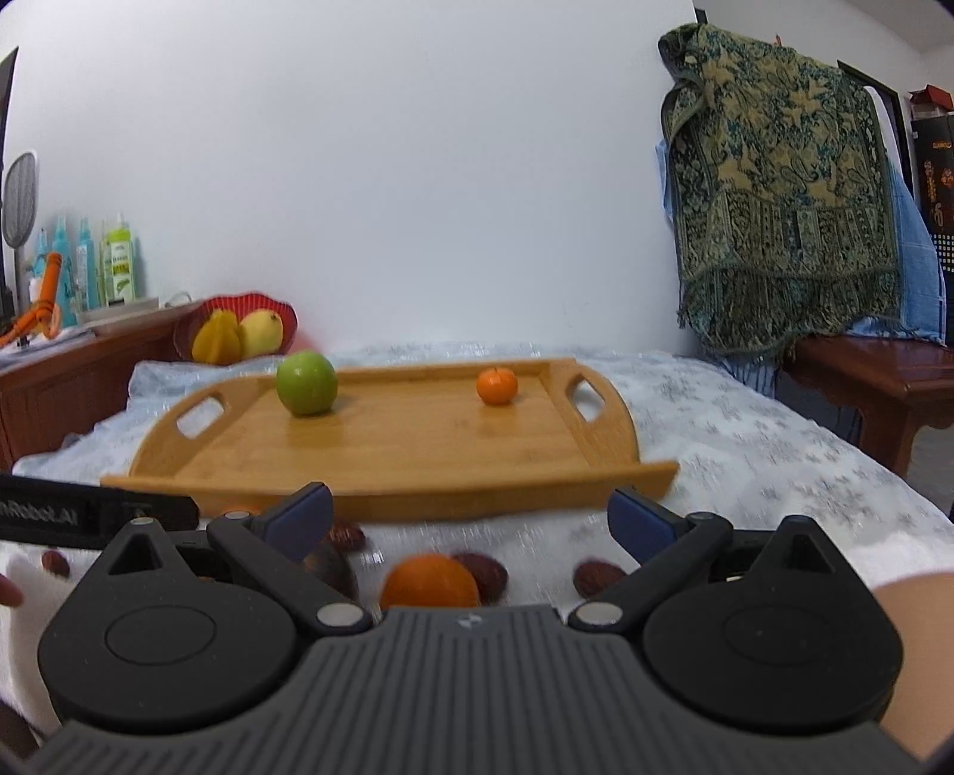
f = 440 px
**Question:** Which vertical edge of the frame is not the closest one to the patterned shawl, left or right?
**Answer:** Left.

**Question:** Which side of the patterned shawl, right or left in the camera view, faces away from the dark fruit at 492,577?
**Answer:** Right.

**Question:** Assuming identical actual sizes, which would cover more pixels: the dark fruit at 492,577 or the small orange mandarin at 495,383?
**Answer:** The dark fruit.

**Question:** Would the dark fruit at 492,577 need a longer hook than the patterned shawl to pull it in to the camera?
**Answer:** No.

